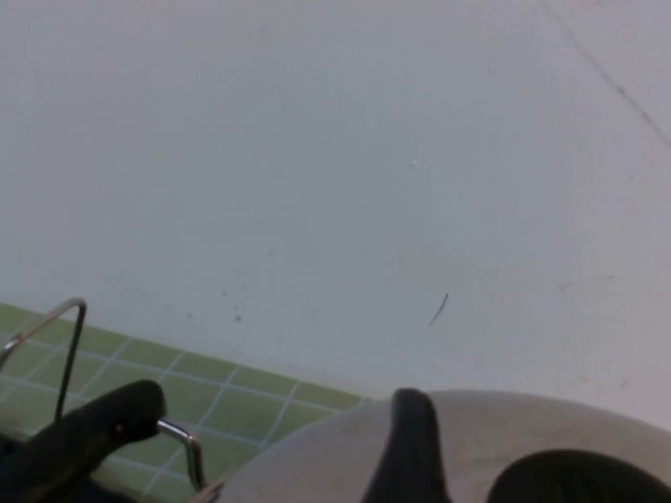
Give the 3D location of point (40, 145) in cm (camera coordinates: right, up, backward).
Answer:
(-18.3, 7.5, -40.0)

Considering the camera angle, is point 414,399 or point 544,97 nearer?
point 414,399

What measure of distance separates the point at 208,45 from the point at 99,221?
15.4 cm

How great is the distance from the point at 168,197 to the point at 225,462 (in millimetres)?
161

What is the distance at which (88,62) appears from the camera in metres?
0.355

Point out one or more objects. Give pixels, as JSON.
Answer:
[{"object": "lid", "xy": [315, 465]}, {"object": "knob", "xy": [576, 477]}]

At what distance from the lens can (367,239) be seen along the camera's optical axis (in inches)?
14.65

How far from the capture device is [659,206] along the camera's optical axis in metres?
0.306

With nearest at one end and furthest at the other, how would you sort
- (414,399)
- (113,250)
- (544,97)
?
1. (414,399)
2. (544,97)
3. (113,250)

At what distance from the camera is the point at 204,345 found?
17.61 inches

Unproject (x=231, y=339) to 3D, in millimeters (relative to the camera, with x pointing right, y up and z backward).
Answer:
(-70, -51, -436)

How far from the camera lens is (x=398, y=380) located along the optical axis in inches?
16.18

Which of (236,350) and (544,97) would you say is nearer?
(544,97)

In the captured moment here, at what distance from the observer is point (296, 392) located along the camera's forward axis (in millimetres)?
400

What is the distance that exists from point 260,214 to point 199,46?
101mm

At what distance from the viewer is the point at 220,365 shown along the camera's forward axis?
0.416m

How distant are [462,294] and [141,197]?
0.675 feet

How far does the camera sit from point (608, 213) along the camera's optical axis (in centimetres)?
31.3
